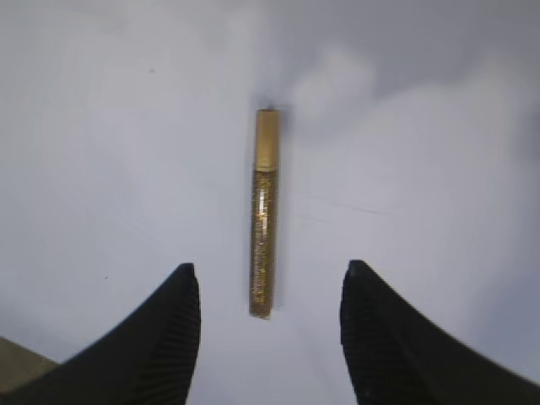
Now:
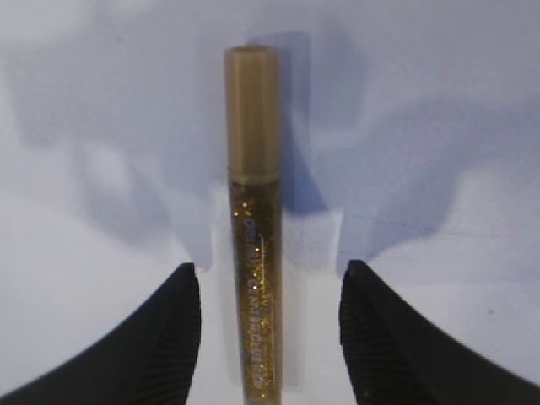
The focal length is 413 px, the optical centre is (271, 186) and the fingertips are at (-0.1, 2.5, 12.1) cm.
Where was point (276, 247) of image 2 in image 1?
[274, 205]
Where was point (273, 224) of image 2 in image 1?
[273, 193]
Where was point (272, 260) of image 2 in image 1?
[271, 212]
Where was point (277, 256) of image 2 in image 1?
[274, 209]
